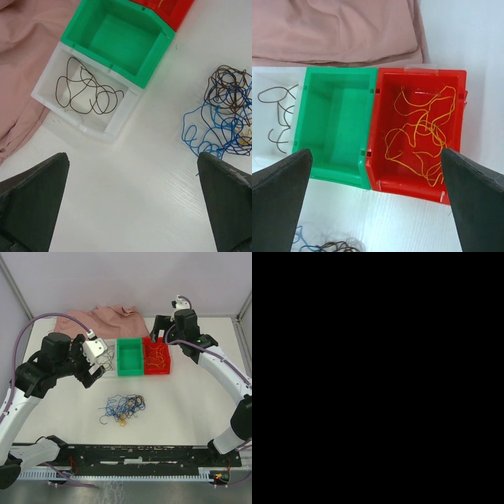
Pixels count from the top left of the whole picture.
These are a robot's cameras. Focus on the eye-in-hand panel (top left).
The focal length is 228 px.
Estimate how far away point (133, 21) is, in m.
0.45
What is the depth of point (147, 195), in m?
0.44
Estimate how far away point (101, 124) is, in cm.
47.7
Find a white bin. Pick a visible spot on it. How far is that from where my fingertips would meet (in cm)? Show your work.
Where the fingertips would meet: at (132, 155), depth: about 14.9 cm
White bin: at (83, 126), depth: about 40.8 cm
Ahead = object depth - fingertip depth = 40.8 - 14.9 = 25.9 cm
Right of the fingertips: about -9.2 cm
Down from the fingertips: about -2.0 cm
Distance = sqrt(ahead^2 + right^2 + down^2) = sqrt(25.9^2 + (-9.2)^2 + (-2.0)^2) = 27.6 cm
